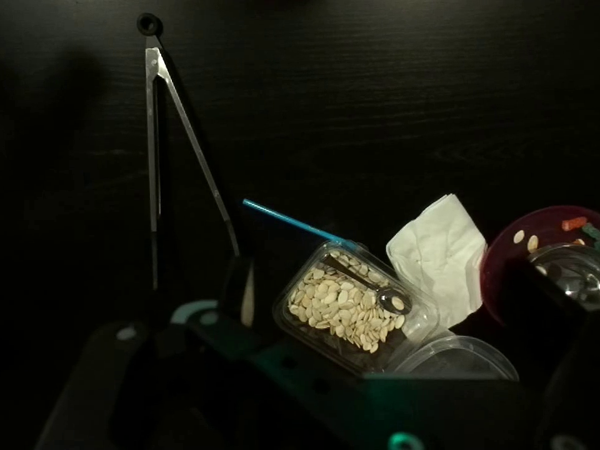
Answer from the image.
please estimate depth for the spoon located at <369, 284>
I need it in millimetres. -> Roughly 602mm.
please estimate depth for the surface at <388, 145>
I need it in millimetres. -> Roughly 565mm.
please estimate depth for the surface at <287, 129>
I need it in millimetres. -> Roughly 557mm.
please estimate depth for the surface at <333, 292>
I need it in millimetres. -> Roughly 596mm.
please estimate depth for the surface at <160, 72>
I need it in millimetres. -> Roughly 523mm.
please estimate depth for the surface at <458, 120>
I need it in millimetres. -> Roughly 556mm.
